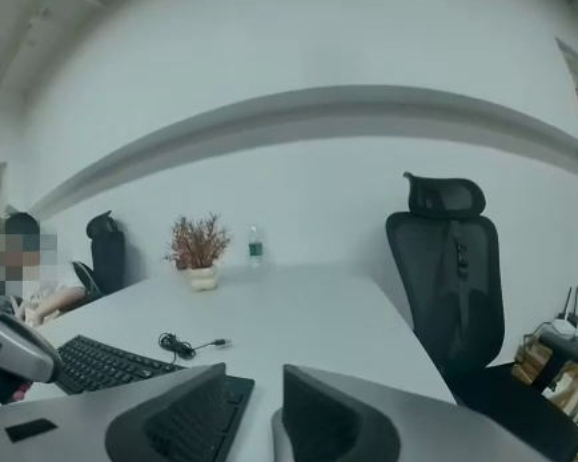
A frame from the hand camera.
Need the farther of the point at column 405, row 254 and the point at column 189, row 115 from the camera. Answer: the point at column 189, row 115
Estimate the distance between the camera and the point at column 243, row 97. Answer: approximately 791mm
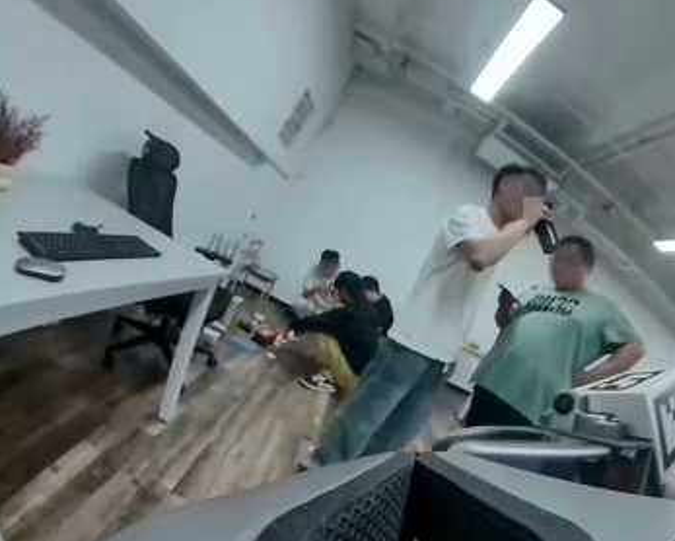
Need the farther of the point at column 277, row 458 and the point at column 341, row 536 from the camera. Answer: the point at column 277, row 458
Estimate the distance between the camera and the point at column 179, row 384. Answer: approximately 1205mm
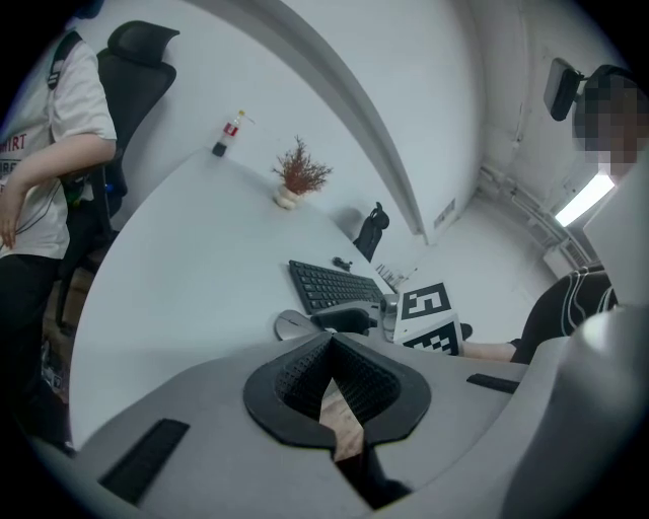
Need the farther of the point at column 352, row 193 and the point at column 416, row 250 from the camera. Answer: the point at column 416, row 250
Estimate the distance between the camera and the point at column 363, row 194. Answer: approximately 1293mm
